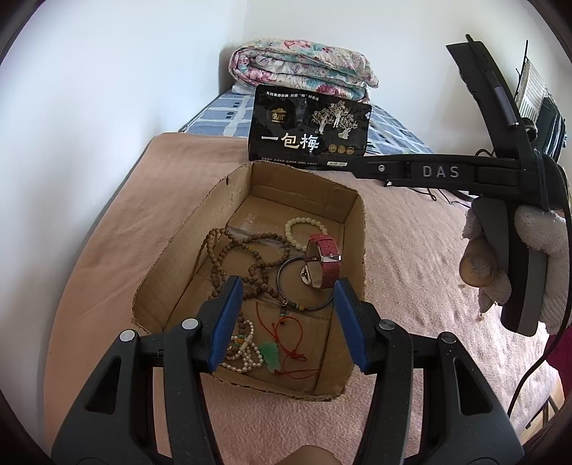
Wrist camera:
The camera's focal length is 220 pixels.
What's the distance to the black snack bag located at (311,136) from the camera position in inches? Number only.

15.4

Where along the depth axis is the folded floral quilt located at (304,68), counting from the camera in inches? Number only.

33.5

Who's closer to the camera, the point at (424,222) or the cut-down cardboard box located at (357,222)?

cut-down cardboard box located at (357,222)

Estimate the distance between the camera and the red-strap watch located at (323,258). Give it in inches. Number only.

8.0

Quick one: depth of the point at (285,333) in inches? Number only.

7.7

What's the distance to the point at (371,388) from the camera position in inches? Number only.

6.5

depth from camera for the point at (401,108)
Give it in inches. Number only.

55.0

Roughly how far is the black snack bag located at (311,136) from the folded floral quilt located at (304,68) in the actual scene in inches? Number only.

29.0

